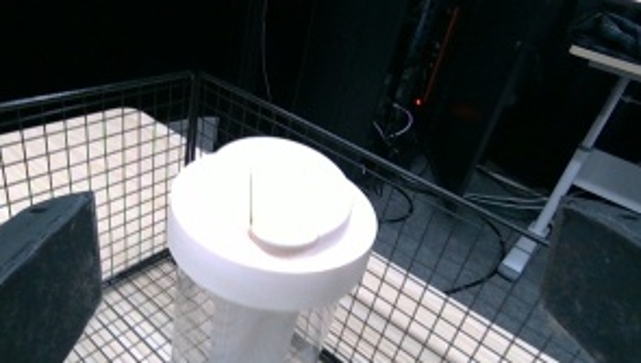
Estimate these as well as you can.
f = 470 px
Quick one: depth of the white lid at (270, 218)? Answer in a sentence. The z-distance from the camera to the white lid at (270, 218) is 0.16 m.
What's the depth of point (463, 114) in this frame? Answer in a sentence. The camera is separated from point (463, 114) by 1.65 m.
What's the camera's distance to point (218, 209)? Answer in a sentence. Seen from the camera, point (218, 209) lies at a depth of 0.17 m.
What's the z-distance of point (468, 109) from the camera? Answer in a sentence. The camera depth at point (468, 109) is 1.63 m.
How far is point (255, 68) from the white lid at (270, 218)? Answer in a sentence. The direct distance between point (255, 68) and the white lid at (270, 218) works out to 1.50 m.
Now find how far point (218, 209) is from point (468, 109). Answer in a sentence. A string stretched from point (468, 109) to point (218, 209) would measure 1.57 m.
